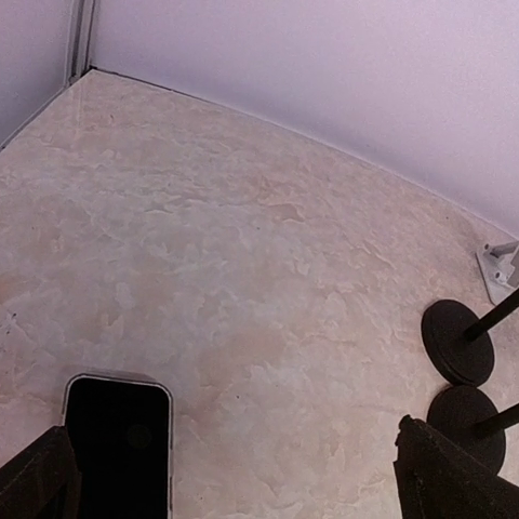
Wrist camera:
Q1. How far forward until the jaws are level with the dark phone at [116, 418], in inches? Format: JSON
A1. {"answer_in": 3.9}

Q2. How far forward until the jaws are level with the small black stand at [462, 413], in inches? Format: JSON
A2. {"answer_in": 5.7}

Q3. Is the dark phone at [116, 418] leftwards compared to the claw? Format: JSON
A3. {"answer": true}

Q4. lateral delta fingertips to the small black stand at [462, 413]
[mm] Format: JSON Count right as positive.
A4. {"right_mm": 226}

